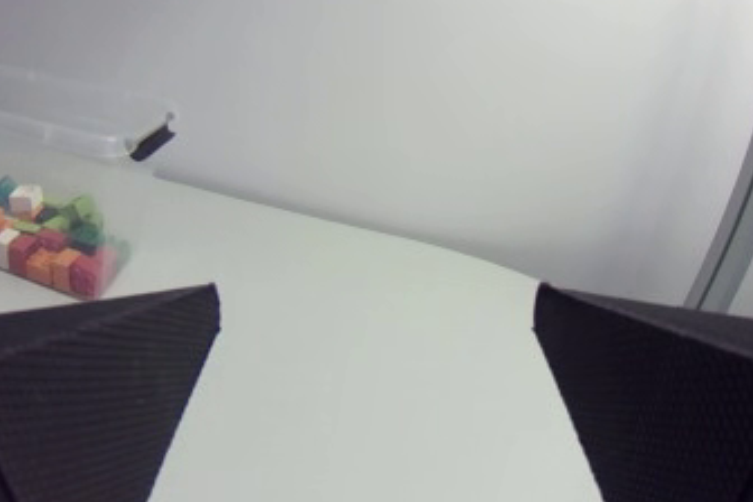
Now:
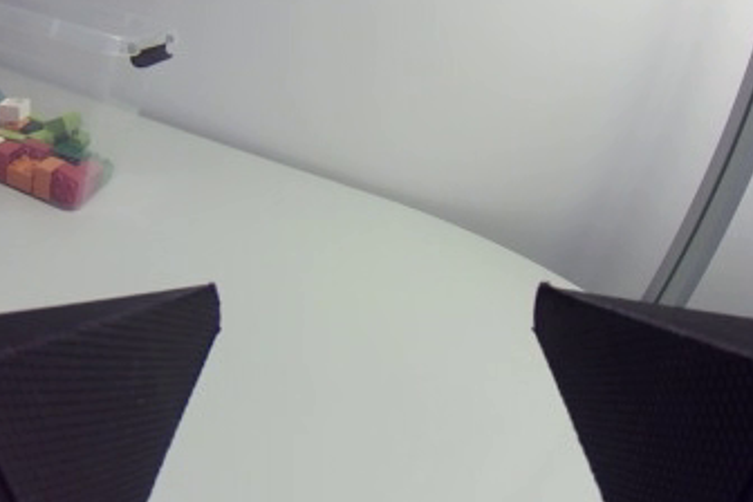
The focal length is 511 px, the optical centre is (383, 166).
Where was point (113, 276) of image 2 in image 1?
hidden
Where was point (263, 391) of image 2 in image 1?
[291, 477]
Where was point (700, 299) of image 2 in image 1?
[742, 299]
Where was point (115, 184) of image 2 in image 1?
[134, 265]
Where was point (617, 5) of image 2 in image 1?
[632, 15]
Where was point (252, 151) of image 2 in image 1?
[273, 202]
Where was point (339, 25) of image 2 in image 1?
[347, 69]
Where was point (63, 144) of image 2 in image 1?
[79, 229]
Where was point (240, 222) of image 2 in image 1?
[263, 290]
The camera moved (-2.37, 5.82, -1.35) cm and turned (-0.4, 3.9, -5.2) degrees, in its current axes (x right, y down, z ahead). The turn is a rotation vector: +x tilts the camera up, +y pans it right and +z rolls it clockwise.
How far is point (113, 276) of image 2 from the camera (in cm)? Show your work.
Match in image 1: hidden, so can't triangulate
Depth by eye ≈ 37.1 cm
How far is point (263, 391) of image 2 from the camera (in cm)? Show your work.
Match in image 1: (291, 477)
Lens distortion: too large to triangulate
Depth by eye ≈ 32.4 cm
